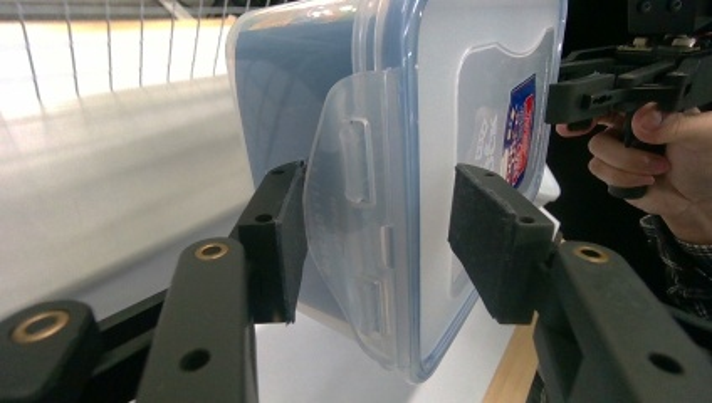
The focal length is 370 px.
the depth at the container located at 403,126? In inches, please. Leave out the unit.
3.9
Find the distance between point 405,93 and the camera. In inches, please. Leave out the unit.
3.8
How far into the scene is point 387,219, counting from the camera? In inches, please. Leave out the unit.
4.4
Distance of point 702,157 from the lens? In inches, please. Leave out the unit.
9.2
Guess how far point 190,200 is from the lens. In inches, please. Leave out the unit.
10.9
